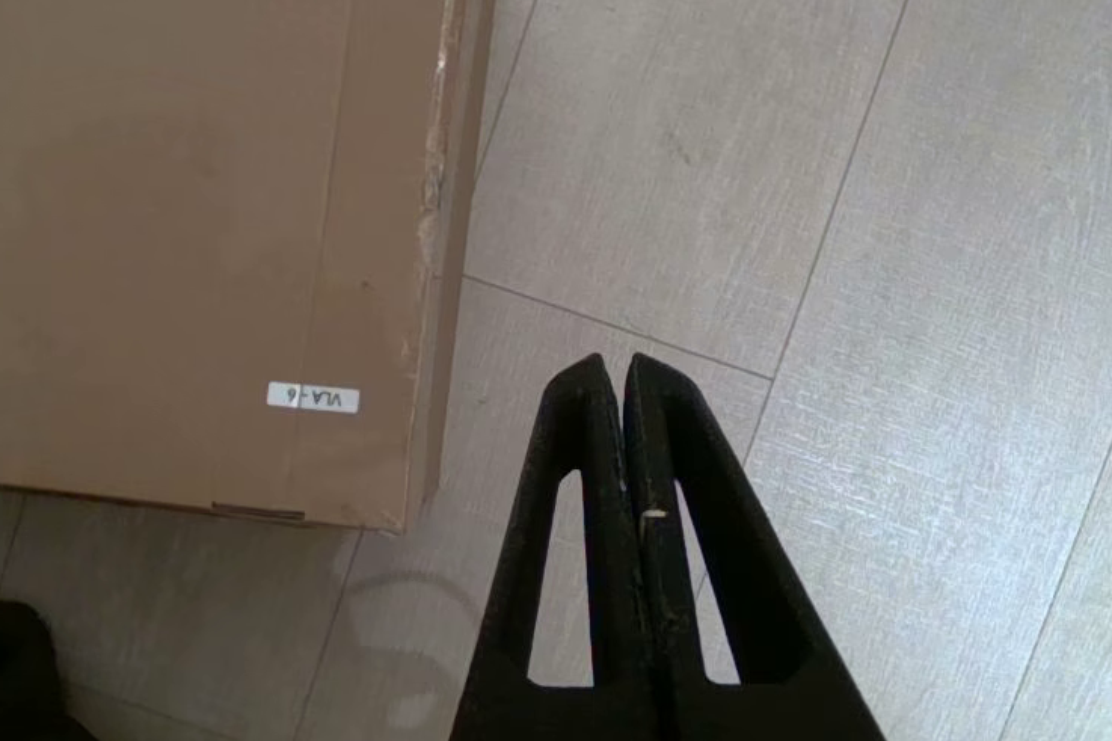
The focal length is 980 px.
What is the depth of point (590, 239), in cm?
62.9
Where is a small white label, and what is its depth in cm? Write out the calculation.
Pixel: (288, 396)
Opposite edges: (267, 393), (357, 401)
Size in pixels = √((357 - 267)² + (401 - 393)²) = 90 px
True size ≈ 4.2 cm
Depth = focal length × true size / size in pixels = 980 × 4.2 / 90 = 45.7 cm
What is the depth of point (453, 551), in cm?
63.9
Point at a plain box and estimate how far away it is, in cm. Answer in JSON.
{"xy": [82, 199], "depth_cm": 45.4}
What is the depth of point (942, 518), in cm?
64.5
